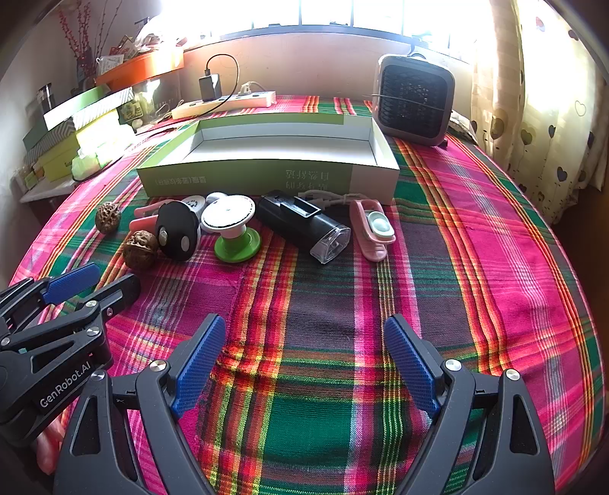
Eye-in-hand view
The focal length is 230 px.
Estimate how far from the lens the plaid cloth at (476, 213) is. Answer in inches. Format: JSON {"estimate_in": 7.3}
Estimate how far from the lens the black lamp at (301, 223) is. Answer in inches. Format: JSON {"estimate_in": 5.6}
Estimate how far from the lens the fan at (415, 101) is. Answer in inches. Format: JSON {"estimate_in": 9.5}
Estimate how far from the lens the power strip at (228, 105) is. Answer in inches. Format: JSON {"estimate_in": 16.5}
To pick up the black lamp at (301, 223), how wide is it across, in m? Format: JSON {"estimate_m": 0.027}
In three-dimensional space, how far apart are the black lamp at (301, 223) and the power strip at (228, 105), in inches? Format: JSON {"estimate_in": 17.6}
